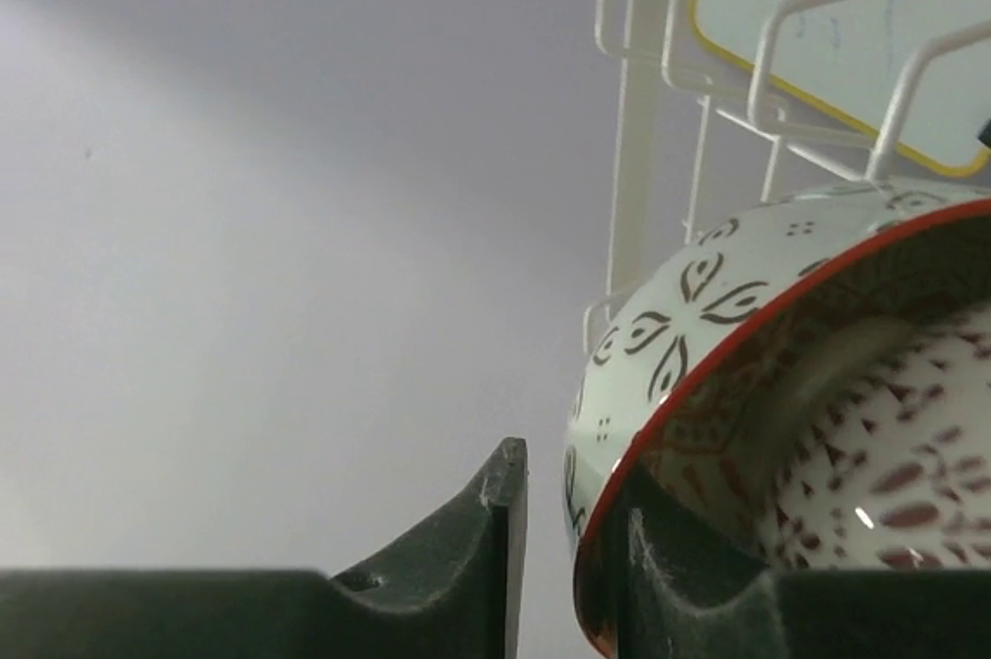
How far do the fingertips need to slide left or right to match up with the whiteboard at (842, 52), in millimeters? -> Right by 164 millimeters
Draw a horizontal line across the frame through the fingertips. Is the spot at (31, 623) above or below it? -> Below
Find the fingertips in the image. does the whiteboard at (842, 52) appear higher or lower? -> Higher
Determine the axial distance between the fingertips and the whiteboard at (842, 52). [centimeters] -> Approx. 31.8 centimeters
